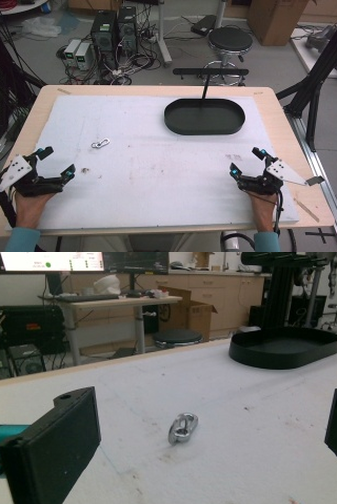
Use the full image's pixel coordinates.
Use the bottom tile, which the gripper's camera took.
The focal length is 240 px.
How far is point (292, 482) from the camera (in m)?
0.191
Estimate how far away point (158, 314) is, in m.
2.532
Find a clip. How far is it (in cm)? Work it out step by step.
Position in the image: (183, 427)
Opposite edges: (173, 424), (191, 434)
Size in the image = √((191 − 173)² + (434 − 424)²) = 21 px
Physical size ≈ 2.2 cm
Distance from the camera = focal length × physical size / size in the image = 240 × 2.2 / 21 = 25.1 cm
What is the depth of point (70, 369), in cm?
43.2
